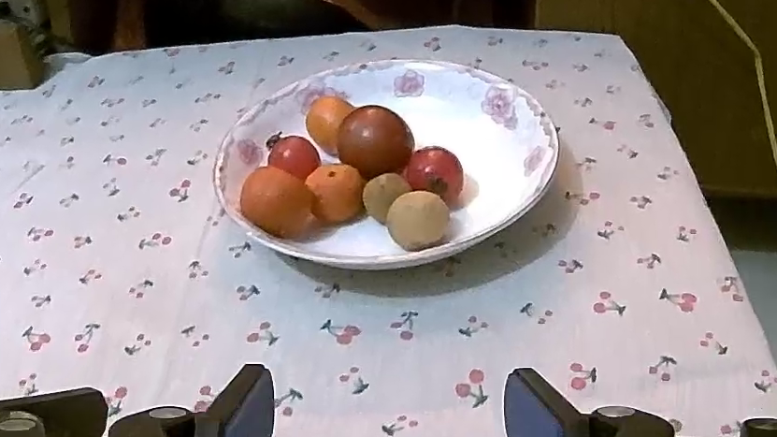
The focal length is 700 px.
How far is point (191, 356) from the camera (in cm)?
29.9
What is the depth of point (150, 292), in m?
0.33
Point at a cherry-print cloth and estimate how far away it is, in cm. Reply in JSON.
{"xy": [52, 240], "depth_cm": 36.5}
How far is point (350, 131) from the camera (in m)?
0.36
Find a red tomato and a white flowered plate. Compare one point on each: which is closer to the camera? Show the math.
Red tomato: pixel (432, 168), depth ≈ 34.2 cm
White flowered plate: pixel (505, 139), depth ≈ 38.2 cm
Comparison: 34.2 < 38.2
Answer: red tomato
